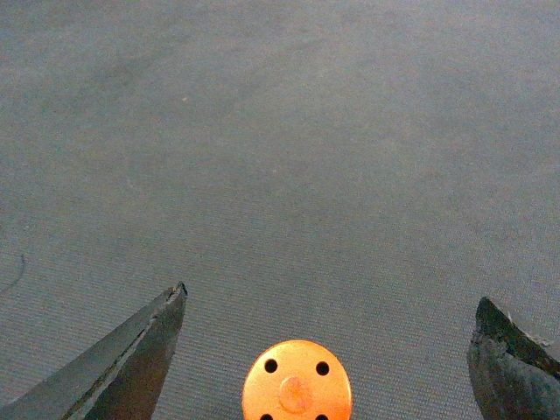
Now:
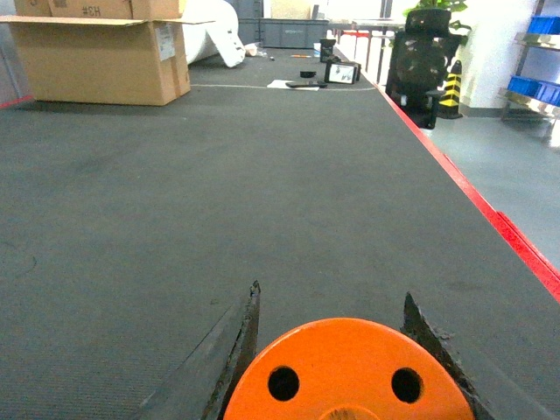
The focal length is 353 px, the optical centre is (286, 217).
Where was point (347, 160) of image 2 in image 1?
[516, 80]
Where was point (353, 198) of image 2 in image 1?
[541, 168]
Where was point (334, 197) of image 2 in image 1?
[504, 164]
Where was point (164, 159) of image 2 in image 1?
[224, 66]
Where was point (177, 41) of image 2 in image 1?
out of view
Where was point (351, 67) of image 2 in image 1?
out of view
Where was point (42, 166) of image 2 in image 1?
[59, 72]
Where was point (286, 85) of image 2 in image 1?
out of view
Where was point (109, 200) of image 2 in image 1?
[140, 145]
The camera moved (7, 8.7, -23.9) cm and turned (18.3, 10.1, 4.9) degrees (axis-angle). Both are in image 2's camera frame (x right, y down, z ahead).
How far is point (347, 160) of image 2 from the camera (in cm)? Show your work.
Same point in image 1: (516, 80)
Lens distortion: small
Corrected for the turn = (516, 80) rotated by (-18.3, -10.1, -4.9) degrees = (418, 192)
Shift in x = 418 - 347 = 71 px
Pixels from centre = 418 - 286 = 132 px
Depth = (focal length * move right - pixels from centre * move ahead) / shift = (353 * 7 - 132 * (-23.9)) / 71 = (2471 - (-3154.8)) / 71 = 5625.8 / 71 = 79.2 cm
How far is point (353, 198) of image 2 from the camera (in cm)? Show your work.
Same point in image 1: (541, 168)
Lens distortion: small
Corrected for the turn = (541, 168) rotated by (-18.3, -10.1, -4.9) degrees = (456, 264)
Shift in x = 456 - 353 = 103 px
Pixels from centre = 456 - 286 = 170 px
Depth = (focal length * move right - pixels from centre * move ahead) / shift = (353 * 7 - 170 * (-23.9)) / 103 = (2471 - (-4063)) / 103 = 6534 / 103 = 63.4 cm
